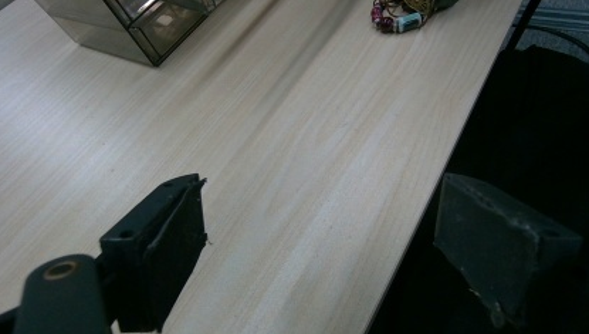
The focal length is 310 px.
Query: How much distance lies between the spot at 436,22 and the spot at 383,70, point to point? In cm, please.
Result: ~5.7 centimetres
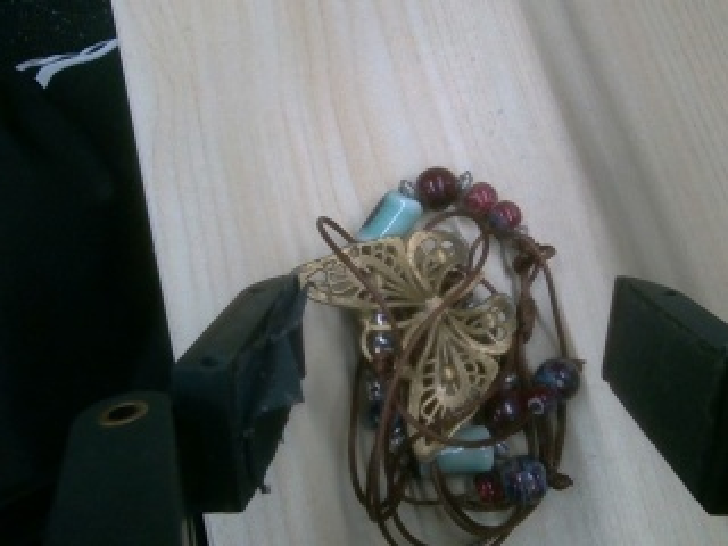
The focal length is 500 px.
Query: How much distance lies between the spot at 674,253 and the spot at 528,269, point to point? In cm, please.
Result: ~3.9 centimetres
